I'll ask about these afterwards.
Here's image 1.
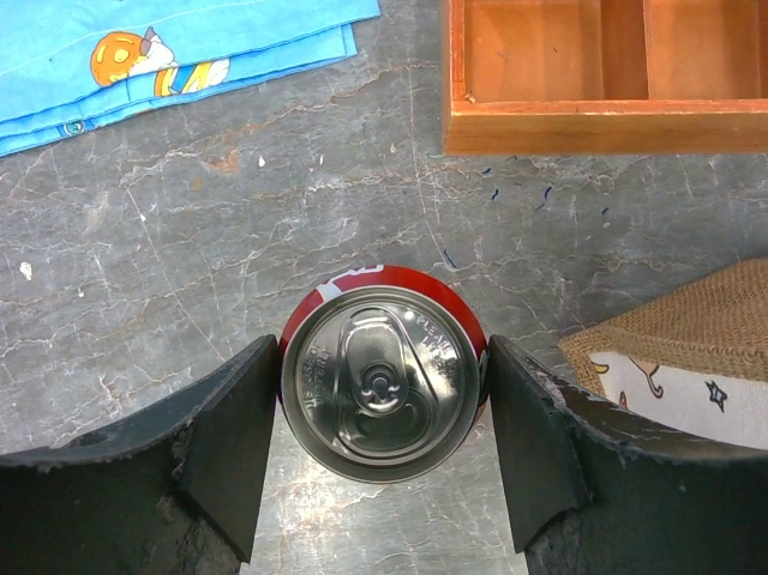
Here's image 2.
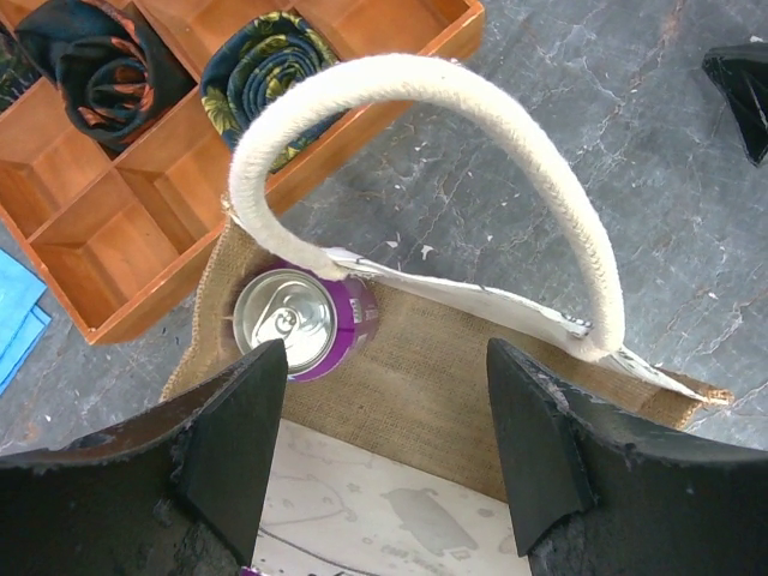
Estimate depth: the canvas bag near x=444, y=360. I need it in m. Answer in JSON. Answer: {"estimate_m": 0.334}
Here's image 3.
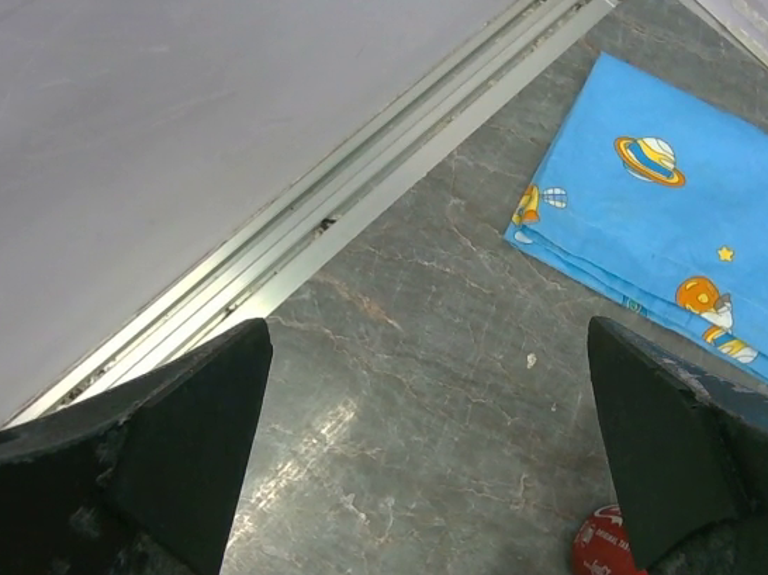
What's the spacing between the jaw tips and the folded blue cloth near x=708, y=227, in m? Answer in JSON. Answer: {"estimate_m": 0.330}
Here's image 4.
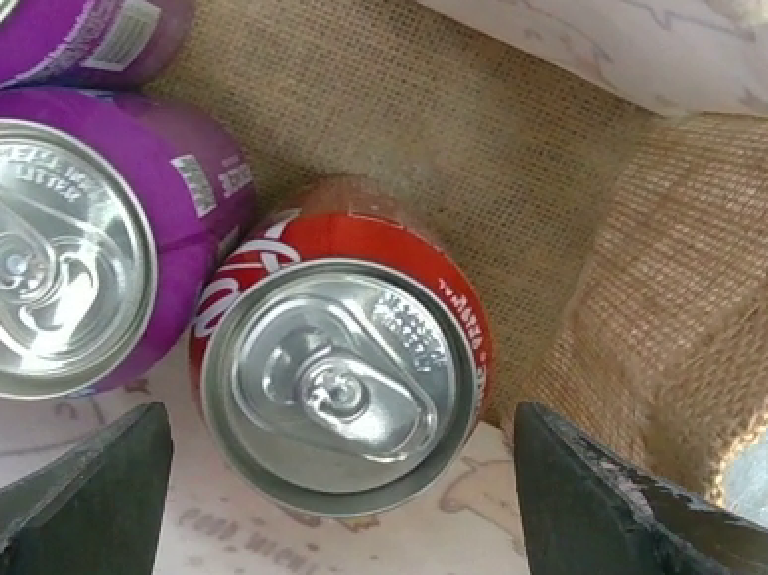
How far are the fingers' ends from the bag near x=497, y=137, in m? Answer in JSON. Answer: {"estimate_m": 0.132}
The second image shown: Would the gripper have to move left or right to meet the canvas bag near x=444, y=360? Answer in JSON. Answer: {"estimate": "right"}
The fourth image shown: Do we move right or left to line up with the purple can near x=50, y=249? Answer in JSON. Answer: {"estimate": "left"}
